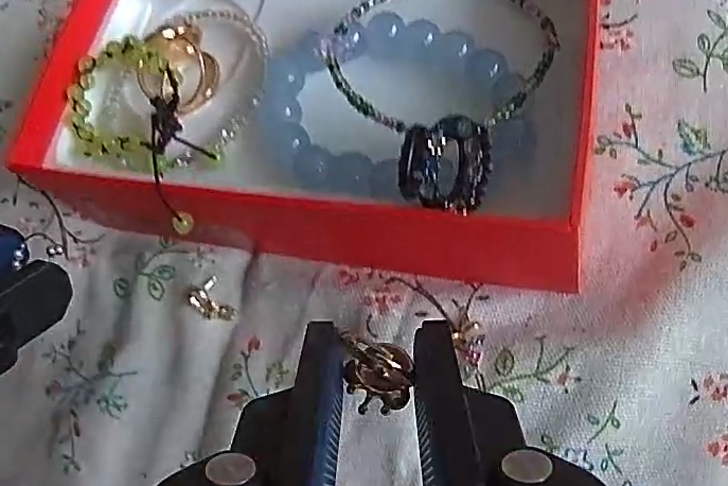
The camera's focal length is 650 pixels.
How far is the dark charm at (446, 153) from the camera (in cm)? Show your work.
Real size ≈ 2.1 cm
Edges: (438, 208), (452, 116)
Size in the image = √((452 − 438)² + (208 − 116)²) = 93 px
Distance from the camera = focal length × real size ÷ size in the image = 650 × 2.1 ÷ 93 = 14.7 cm
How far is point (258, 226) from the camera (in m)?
0.182
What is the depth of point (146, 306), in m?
0.221
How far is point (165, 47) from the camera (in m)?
0.197
